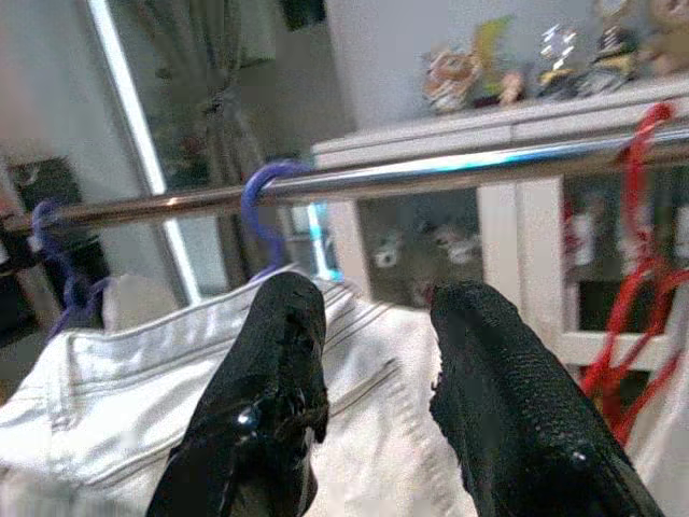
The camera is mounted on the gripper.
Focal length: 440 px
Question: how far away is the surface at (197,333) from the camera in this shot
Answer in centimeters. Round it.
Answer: 24 centimeters

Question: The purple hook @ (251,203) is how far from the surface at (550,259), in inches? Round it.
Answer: 25 inches

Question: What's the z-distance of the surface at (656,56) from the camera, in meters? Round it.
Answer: 0.82 meters

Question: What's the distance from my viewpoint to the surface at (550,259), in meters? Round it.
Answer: 0.75 meters

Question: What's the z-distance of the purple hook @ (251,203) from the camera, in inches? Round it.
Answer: 12 inches

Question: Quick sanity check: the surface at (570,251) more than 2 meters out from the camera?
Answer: No

